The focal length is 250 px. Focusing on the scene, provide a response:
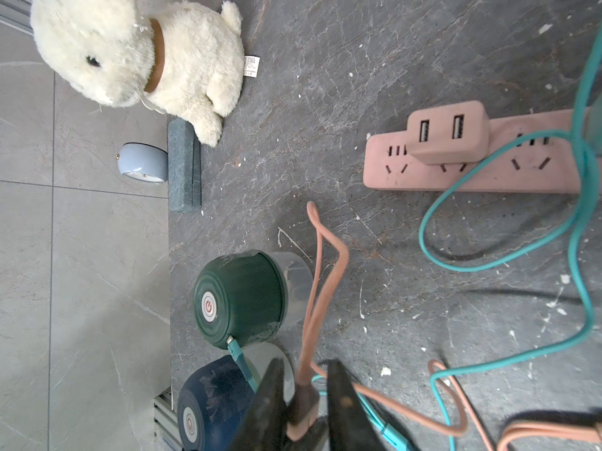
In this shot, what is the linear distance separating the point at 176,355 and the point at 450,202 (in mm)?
563

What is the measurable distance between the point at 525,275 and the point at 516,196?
5.4cm

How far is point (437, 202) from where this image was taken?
0.625 feet

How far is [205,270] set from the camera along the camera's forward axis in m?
0.243

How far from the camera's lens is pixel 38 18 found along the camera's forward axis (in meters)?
0.263

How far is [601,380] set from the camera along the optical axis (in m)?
0.152

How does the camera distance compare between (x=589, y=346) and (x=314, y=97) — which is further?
(x=314, y=97)

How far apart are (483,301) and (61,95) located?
75.4cm

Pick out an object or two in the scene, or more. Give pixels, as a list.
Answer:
- pink plug (302, 410)
- teal cable (240, 360)

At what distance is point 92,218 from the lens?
532 mm

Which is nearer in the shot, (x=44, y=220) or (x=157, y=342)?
(x=44, y=220)

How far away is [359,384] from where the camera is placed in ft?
0.257

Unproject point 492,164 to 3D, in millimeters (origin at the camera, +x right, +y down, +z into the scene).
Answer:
(130, -39, 167)

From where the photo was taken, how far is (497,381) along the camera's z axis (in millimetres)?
185

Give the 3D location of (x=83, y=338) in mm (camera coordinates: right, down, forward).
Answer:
(-424, 206, 508)

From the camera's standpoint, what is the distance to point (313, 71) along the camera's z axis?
0.304m

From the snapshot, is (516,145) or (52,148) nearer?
(516,145)

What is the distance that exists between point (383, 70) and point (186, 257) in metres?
0.448
